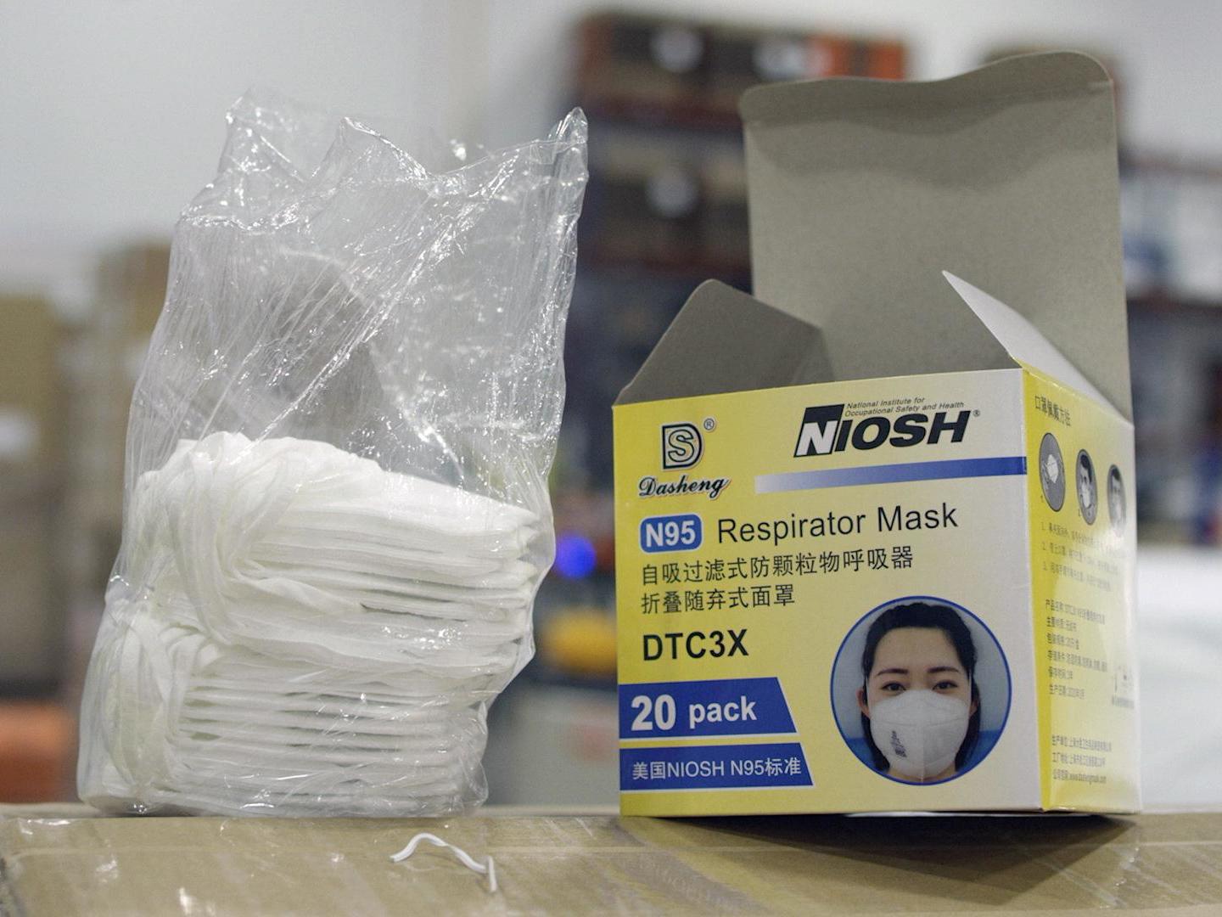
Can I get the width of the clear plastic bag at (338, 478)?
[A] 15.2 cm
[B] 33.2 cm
[A]
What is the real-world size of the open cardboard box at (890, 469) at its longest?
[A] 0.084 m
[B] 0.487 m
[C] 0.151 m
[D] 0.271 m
[D]
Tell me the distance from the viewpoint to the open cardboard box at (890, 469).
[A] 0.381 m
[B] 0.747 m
[B]
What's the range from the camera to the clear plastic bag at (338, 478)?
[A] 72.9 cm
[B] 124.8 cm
[A]
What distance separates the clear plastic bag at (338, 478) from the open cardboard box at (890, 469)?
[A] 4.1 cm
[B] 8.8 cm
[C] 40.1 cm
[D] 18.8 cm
[D]
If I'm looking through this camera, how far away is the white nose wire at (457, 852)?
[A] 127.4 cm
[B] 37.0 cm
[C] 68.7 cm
[C]
